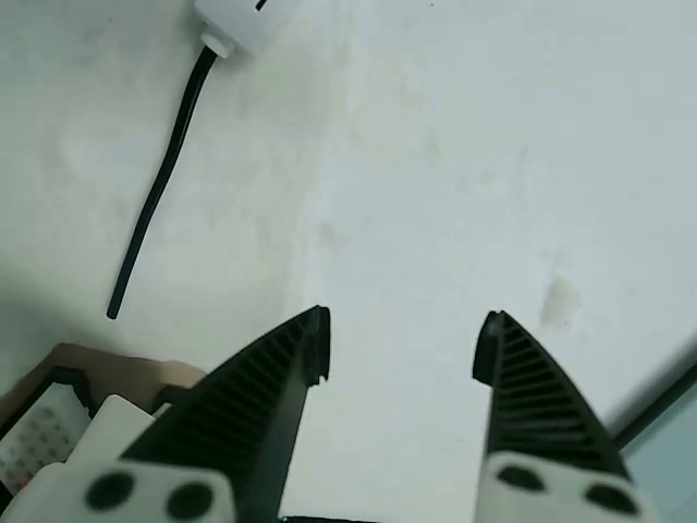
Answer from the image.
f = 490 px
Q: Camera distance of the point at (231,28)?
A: 0.176 m.
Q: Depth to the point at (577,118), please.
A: 0.210 m.
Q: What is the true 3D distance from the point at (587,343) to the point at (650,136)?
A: 0.103 m.
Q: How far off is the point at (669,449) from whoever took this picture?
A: 0.259 m.
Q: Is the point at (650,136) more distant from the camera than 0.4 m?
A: No.
